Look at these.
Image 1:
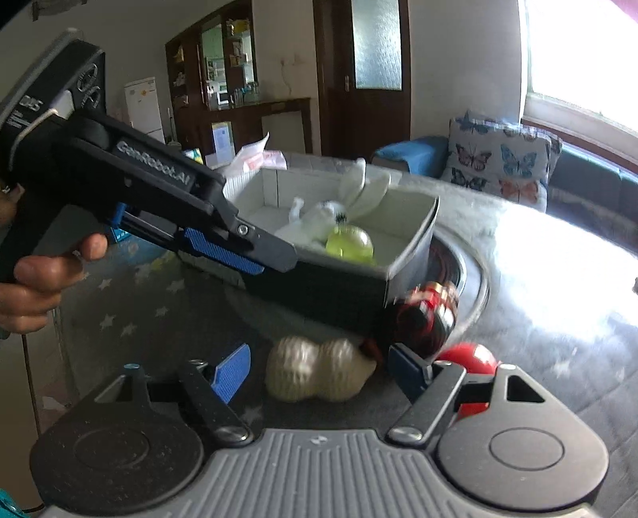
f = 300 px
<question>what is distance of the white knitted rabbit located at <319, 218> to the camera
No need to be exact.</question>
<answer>34 cm</answer>
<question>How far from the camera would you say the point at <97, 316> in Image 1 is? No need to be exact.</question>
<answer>28 cm</answer>
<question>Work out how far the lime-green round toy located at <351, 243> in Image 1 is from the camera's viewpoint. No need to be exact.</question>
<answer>28 cm</answer>
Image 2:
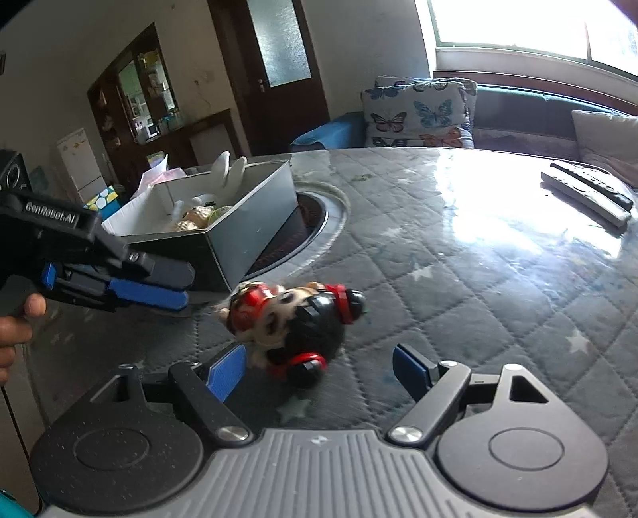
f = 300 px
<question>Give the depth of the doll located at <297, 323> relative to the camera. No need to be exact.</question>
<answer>14 cm</answer>
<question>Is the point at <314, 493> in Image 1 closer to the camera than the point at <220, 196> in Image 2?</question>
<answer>Yes</answer>
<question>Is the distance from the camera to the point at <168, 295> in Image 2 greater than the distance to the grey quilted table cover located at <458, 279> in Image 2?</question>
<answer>No</answer>
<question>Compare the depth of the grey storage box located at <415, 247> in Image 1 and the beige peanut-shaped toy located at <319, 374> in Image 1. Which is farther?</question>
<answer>The grey storage box</answer>
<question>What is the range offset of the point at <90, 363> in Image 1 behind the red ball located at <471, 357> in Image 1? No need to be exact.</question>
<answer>6 cm</answer>
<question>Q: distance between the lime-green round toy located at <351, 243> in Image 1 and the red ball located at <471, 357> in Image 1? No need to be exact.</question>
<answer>16 cm</answer>
